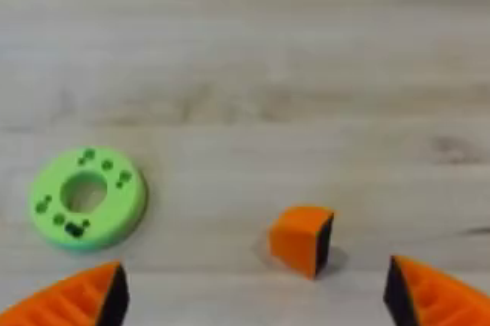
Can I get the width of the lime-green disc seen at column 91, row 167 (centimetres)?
9.2 cm.
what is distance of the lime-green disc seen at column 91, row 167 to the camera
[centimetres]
44.6 cm.
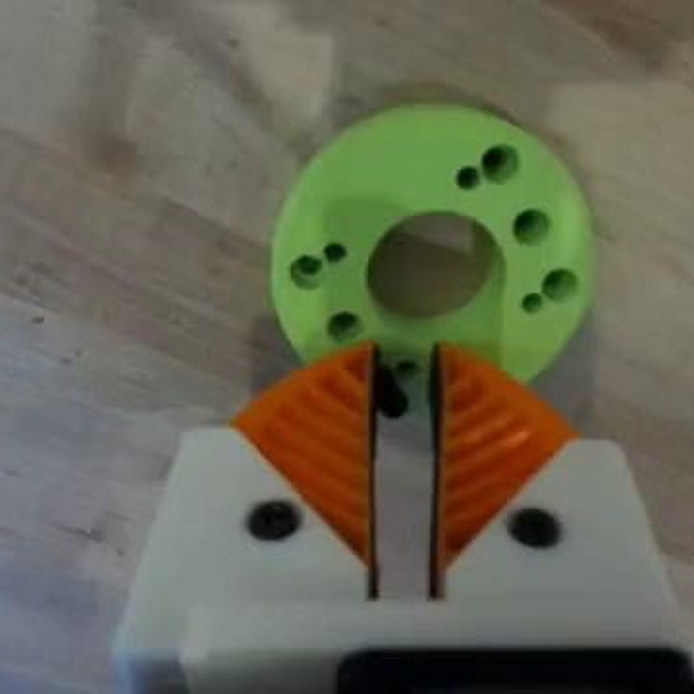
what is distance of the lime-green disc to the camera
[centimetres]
19.5 cm.
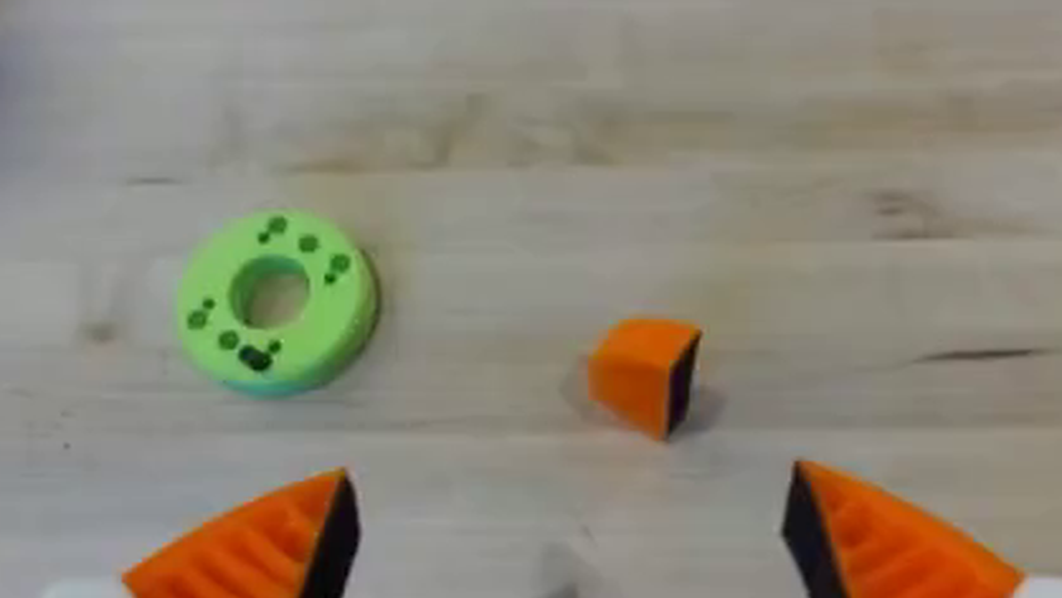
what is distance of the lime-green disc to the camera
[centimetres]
41.0 cm.
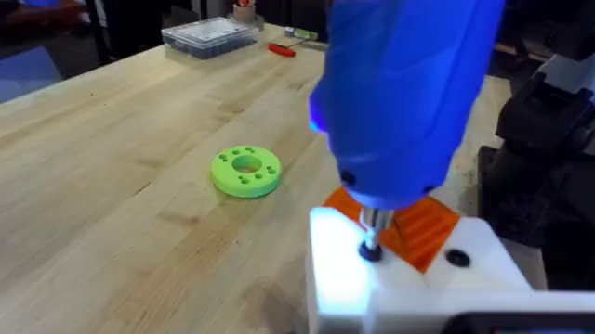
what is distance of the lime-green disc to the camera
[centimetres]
44.8 cm.
